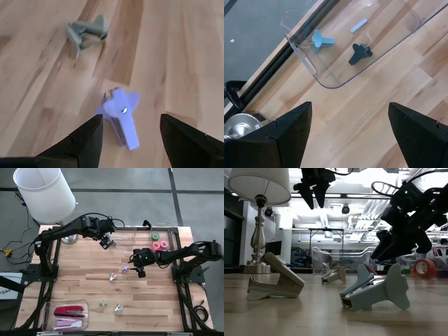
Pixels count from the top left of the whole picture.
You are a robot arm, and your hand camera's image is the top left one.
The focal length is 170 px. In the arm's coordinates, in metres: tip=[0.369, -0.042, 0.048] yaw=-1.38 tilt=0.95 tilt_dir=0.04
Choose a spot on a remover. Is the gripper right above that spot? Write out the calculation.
Remover: pixel (121, 115)
Going straight down, the gripper lands at: (123, 136)
Error right in the image ≈ -0.003 m
Error up in the image ≈ 0.014 m
Image right, in the arm's axes = (cos(yaw), sin(yaw)) = (cos(-1.38), sin(-1.38)) = (0.190, -0.982)
Image up, in the arm's axes = (-sin(yaw), cos(yaw)) = (0.982, 0.190)
Move = error right · image right + error up · image up = -0.003 · (0.190, -0.982) + 0.014 · (0.982, 0.190) = (0.013, 0.006) m
Goal = tip + move = (0.369, -0.042) + (0.013, 0.006) = (0.382, -0.036) m
Length of the move = √(0.013² + 0.006²) = 0.014 m
Lined up (within 0.02 m)? 0.014 < 0.02, so yes
